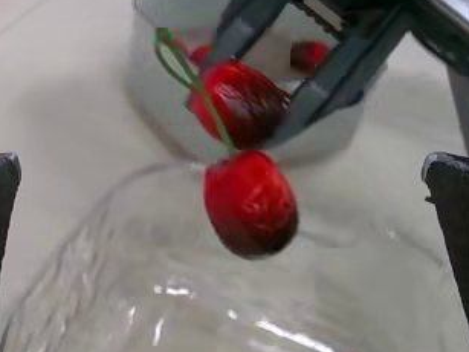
**How far should the jaws open to grab the red cherry @ 251,202? Reply in plain English.**
The red cherry @ 251,202 measures 2.2cm across.

**Tell me the distance from the camera to the red cherry @ 251,202. Reply in plain English.**
Seen from the camera, the red cherry @ 251,202 lies at a depth of 15.3cm.

